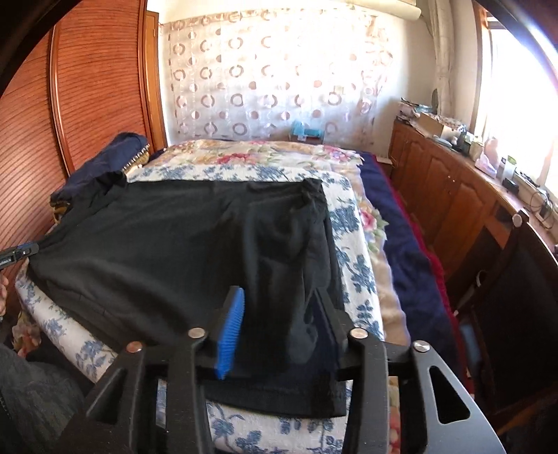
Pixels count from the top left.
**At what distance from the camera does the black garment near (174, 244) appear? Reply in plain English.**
The distance between the lens and the black garment near (174, 244) is 0.258 metres.

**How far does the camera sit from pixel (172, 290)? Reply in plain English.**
Relative to the camera, pixel (172, 290) sits at a depth of 0.205 metres.

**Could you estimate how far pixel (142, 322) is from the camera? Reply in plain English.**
Pixel (142, 322) is at a depth of 0.174 metres.

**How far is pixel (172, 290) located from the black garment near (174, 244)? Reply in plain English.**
The estimated distance from the black garment near (174, 244) to pixel (172, 290) is 0.072 metres.

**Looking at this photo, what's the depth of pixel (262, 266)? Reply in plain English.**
Pixel (262, 266) is at a depth of 0.222 metres.

